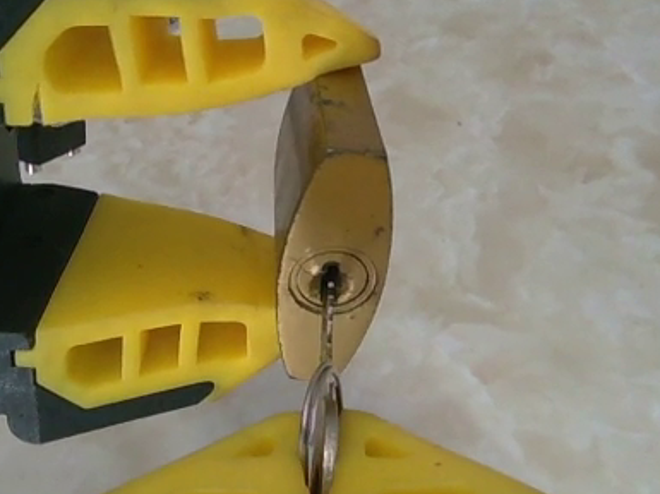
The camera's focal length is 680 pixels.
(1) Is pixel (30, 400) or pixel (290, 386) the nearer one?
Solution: pixel (30, 400)
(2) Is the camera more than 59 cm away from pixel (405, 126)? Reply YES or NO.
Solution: NO
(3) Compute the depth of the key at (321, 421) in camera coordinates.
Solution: 8.4 cm
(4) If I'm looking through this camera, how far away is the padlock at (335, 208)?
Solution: 10.1 cm
